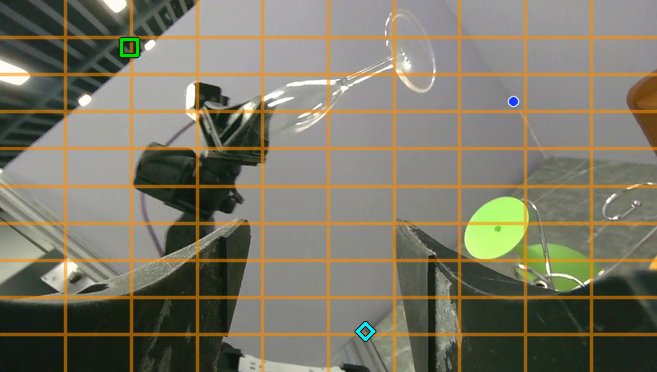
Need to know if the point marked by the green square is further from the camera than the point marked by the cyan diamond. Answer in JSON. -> {"answer": true}
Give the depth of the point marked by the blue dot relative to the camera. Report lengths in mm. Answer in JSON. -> {"answer_mm": 914}
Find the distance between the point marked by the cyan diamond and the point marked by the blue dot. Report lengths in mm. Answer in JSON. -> {"answer_mm": 744}
